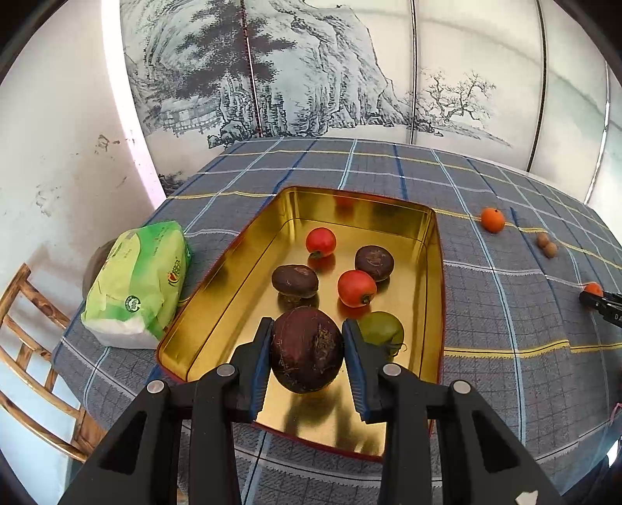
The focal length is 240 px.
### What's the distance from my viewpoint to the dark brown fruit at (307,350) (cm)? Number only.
9.4

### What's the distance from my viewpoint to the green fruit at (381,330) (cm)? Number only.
15.4

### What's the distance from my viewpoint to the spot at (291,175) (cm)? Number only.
41.6

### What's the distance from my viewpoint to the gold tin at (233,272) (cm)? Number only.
21.6

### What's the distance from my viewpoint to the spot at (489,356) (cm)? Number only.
15.7

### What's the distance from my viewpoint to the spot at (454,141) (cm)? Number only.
61.2

